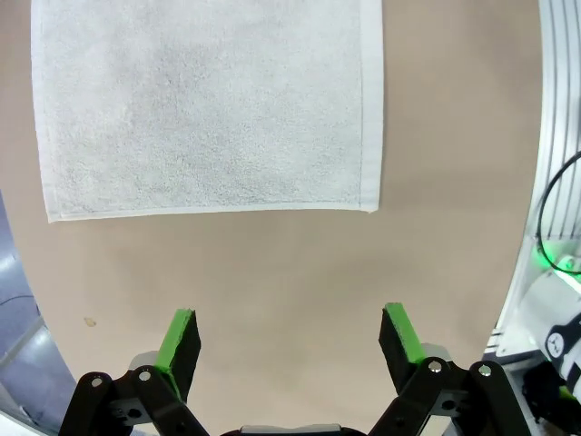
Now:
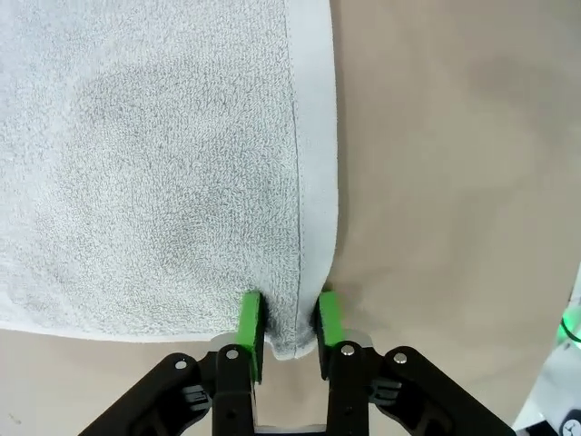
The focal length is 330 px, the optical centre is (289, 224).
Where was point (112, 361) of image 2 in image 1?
[223, 230]
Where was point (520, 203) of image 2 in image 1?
[488, 130]
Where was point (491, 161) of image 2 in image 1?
[468, 104]
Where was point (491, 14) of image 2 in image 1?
[472, 22]
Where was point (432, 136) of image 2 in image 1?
[434, 88]
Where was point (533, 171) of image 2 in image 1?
[495, 112]
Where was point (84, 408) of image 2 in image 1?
[182, 282]
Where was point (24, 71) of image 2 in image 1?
[181, 28]
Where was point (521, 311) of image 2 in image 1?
[495, 202]
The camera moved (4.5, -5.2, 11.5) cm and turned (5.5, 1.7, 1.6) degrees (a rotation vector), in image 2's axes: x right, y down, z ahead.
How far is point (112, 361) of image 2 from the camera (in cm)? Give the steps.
Match in image 1: (223, 230)
Lens distortion: too large to triangulate
Estimated depth ≈ 17.5 cm
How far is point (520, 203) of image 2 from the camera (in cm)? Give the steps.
Match in image 1: (488, 130)
Lens distortion: too large to triangulate
Estimated depth ≈ 13.9 cm
